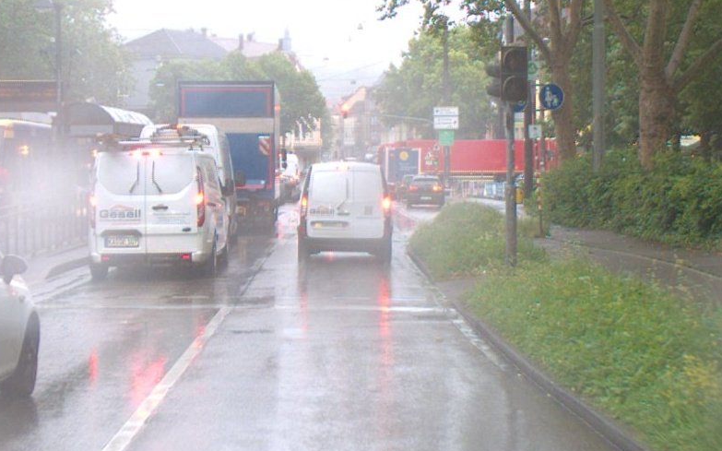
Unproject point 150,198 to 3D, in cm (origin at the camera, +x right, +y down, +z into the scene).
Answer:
(-321, -39, 2275)

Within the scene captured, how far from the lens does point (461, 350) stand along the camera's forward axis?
14.8 m

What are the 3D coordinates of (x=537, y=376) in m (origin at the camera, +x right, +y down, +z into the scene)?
(1.46, 1.19, 12.36)

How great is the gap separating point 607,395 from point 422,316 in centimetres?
785

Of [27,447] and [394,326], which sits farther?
[394,326]

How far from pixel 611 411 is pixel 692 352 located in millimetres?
1239

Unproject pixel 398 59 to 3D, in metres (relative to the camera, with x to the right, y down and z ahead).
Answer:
(0.45, -1.88, 17.69)

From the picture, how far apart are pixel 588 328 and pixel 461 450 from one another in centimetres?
332

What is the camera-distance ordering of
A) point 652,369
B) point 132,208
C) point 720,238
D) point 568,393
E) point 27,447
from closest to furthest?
point 27,447, point 652,369, point 568,393, point 132,208, point 720,238

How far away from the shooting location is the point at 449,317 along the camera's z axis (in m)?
17.8

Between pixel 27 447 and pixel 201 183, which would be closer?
pixel 27 447

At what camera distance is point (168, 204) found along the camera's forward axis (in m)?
22.7

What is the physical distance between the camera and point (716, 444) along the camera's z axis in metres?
7.98

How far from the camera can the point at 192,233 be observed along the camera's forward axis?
74.8ft

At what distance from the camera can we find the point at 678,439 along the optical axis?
28.1 feet

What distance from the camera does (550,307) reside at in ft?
49.7

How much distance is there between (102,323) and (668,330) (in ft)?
41.7

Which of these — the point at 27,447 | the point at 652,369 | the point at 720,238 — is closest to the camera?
the point at 27,447

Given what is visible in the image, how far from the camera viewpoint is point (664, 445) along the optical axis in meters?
8.61

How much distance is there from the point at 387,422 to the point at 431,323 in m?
7.24

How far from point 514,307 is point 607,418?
261 inches

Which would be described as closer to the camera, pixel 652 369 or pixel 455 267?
pixel 652 369

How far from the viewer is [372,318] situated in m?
26.9
